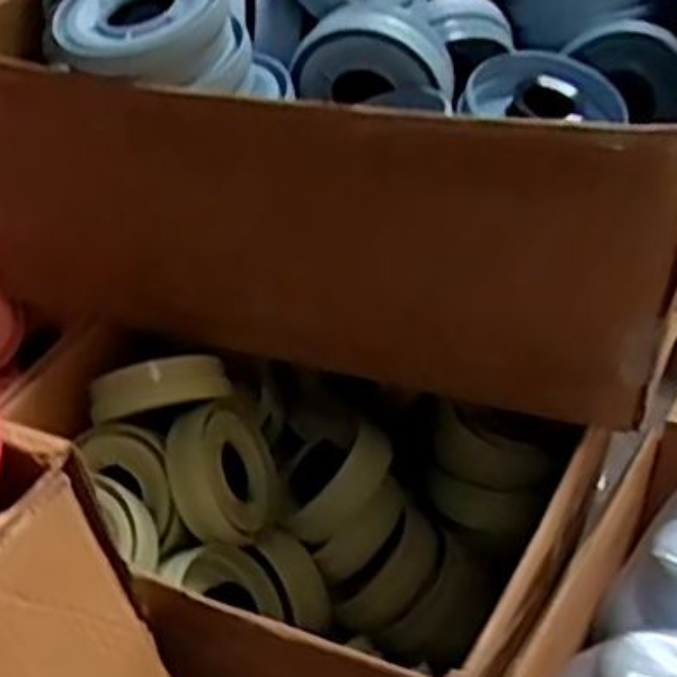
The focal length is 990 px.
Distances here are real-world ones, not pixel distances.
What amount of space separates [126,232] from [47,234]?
9.7 centimetres

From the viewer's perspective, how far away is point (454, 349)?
2.707ft

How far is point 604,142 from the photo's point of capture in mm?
655

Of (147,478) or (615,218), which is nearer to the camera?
(615,218)

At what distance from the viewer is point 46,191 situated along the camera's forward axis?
87.7 centimetres

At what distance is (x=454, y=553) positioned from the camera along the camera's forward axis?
0.92 m

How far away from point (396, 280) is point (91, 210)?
0.28m

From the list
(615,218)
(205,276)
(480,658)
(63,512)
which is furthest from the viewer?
(205,276)

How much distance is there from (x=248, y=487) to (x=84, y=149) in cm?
33.7

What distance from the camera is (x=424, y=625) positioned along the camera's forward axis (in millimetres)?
904

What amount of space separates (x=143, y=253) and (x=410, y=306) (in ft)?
0.81

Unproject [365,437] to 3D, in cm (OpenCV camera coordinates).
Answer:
(2.5, 9.5, 94.8)

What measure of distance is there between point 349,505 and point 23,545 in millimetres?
469

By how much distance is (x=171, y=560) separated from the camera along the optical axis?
2.774ft

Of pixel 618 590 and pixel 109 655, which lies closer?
pixel 109 655

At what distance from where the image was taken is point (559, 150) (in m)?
0.65

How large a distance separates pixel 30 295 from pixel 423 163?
0.47 m

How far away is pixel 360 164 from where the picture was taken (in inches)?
28.65

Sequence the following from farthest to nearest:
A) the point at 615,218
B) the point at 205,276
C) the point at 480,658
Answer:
the point at 205,276
the point at 615,218
the point at 480,658

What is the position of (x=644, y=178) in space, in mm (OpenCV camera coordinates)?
(195, -101, 674)

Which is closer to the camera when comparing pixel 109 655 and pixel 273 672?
pixel 109 655

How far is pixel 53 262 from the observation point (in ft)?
3.08

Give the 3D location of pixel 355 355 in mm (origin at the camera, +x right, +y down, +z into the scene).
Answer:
(13, 15, 851)
